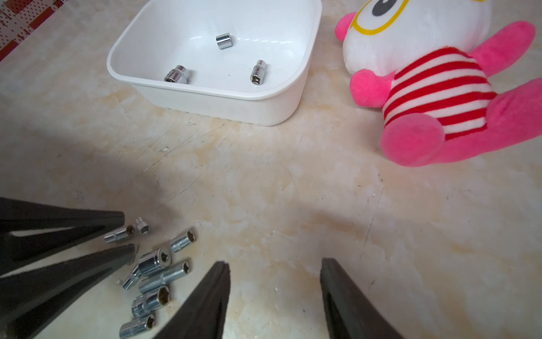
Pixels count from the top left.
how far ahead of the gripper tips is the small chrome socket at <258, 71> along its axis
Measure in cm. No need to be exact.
22 cm.
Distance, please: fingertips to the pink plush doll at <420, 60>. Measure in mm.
192 mm.
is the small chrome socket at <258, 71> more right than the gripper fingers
No.
